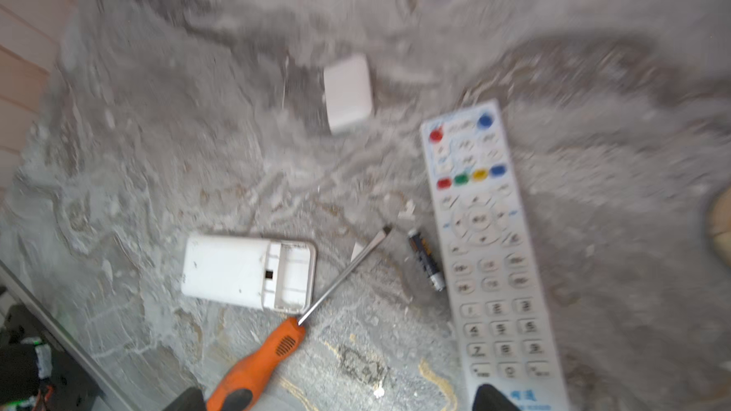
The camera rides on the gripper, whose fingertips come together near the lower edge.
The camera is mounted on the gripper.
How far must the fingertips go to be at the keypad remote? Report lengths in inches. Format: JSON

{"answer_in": 4.8}

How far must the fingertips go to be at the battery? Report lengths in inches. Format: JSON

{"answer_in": 4.6}

